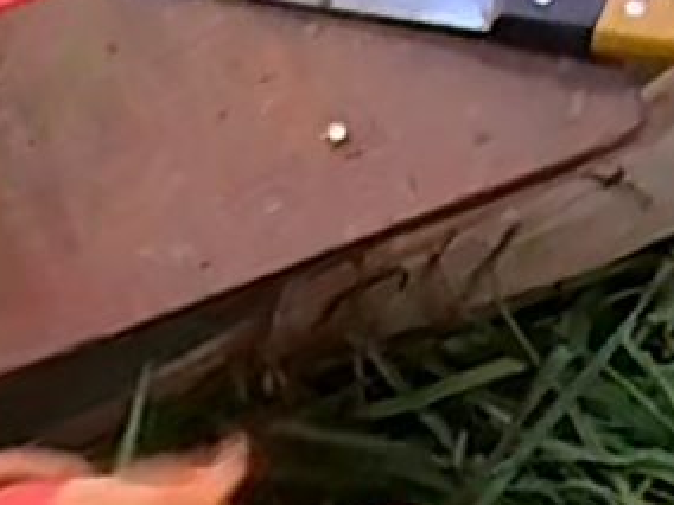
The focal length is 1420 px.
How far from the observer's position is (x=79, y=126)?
0.51 m

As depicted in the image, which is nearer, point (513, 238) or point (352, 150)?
point (352, 150)

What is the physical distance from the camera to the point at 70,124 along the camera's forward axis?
507 mm

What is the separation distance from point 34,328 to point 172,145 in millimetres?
77

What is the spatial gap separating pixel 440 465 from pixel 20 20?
0.27 metres

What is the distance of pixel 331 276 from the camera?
24.49 inches

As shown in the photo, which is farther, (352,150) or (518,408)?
(518,408)

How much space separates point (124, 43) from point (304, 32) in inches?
2.57

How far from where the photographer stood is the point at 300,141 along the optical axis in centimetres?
49.7

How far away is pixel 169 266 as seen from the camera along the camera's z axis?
483 mm

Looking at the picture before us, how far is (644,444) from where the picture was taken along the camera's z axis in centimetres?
69.8

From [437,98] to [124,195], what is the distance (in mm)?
116

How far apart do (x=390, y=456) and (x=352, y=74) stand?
0.21 m

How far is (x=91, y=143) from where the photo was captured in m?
0.50

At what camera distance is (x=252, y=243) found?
1.565 ft

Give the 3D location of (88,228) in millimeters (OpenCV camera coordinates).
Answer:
(-85, -8, 490)

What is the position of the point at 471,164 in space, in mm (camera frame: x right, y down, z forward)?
(46, -30, 491)

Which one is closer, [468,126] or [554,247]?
[468,126]

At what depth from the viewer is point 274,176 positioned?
0.49 metres

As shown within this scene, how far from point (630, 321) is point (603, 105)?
0.880ft

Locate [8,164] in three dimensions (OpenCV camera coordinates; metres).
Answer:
(-0.115, -0.031, 0.499)
